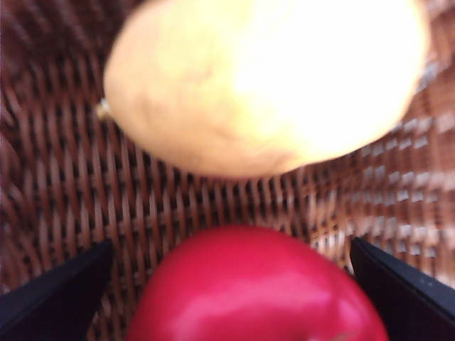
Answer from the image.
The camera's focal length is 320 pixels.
remaining stroke from the gripper tips to the basket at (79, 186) (centimeters) ... 1.5
left or right from the jaws to the basket ... left
the red tomato from gripper fingertips (centimeters) ... 4.3
